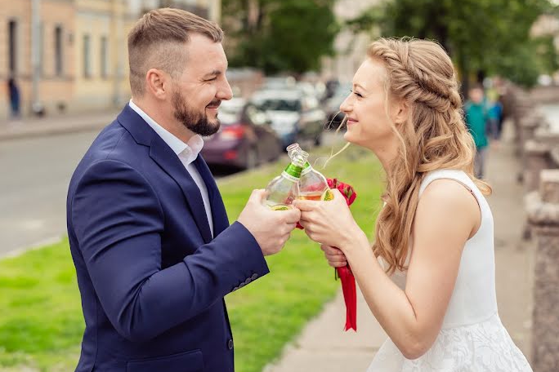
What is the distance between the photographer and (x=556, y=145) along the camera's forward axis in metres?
13.5

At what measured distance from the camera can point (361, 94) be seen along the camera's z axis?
9.13ft

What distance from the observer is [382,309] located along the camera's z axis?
8.36 feet

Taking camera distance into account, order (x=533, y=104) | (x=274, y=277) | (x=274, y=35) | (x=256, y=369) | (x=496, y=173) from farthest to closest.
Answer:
(x=274, y=35), (x=533, y=104), (x=496, y=173), (x=274, y=277), (x=256, y=369)

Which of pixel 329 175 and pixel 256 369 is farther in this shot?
pixel 329 175

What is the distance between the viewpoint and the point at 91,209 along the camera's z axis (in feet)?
8.07

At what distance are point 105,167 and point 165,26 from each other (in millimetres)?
437

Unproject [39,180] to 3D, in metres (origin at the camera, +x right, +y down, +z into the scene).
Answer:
(-4.24, -0.09, 17.84)

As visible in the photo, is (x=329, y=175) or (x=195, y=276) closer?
(x=195, y=276)

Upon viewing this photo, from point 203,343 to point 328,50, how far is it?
206 ft

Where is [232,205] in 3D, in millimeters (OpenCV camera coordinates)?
(-633, 270, 13543)

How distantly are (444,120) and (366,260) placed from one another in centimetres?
47

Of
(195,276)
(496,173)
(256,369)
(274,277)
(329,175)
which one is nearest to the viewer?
(195,276)

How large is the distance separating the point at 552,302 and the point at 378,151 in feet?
11.5

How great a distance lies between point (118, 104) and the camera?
162 feet

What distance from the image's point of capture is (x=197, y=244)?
8.64 feet

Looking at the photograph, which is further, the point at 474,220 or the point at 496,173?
the point at 496,173

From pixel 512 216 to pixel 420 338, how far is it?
473 inches

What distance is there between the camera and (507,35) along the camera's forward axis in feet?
86.4

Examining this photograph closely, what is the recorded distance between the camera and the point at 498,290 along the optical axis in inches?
355

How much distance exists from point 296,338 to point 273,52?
2293 inches

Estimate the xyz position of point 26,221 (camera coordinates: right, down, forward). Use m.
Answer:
(-3.28, 0.46, 13.09)

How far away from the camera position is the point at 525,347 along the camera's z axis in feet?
22.8
